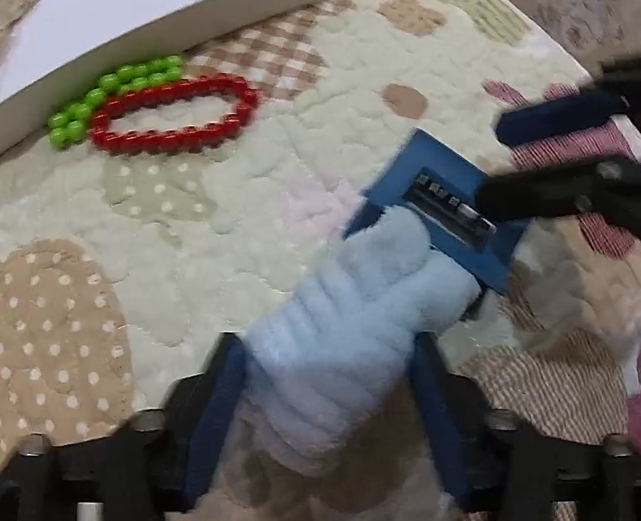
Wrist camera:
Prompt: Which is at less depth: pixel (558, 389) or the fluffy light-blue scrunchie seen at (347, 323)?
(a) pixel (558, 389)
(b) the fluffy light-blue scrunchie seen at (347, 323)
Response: b

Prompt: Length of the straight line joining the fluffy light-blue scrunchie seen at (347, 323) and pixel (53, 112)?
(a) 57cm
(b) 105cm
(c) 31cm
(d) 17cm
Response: d

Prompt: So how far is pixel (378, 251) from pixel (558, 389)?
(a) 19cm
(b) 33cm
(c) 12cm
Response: c

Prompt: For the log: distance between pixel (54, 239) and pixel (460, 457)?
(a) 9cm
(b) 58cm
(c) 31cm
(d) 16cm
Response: d

